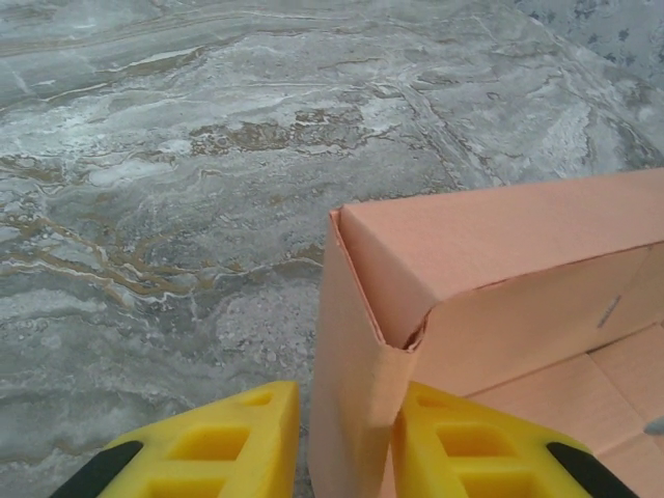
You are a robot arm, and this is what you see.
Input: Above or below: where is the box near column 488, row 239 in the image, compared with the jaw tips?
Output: Above.
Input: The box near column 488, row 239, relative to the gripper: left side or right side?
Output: Right.
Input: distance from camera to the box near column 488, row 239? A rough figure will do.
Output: 8 centimeters.
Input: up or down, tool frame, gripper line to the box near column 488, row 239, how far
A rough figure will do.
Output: 4 centimeters up.
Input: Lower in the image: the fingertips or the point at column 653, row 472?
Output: The point at column 653, row 472.
